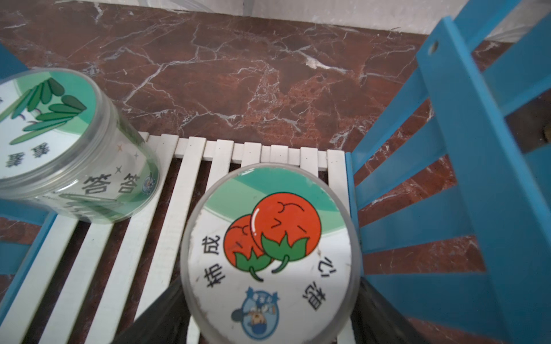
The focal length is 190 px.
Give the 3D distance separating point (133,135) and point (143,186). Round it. About 4 centimetres.
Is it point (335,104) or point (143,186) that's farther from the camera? Point (335,104) is farther.
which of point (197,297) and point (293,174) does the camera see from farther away Farther: point (293,174)
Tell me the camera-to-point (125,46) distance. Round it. 30 centimetres or so.
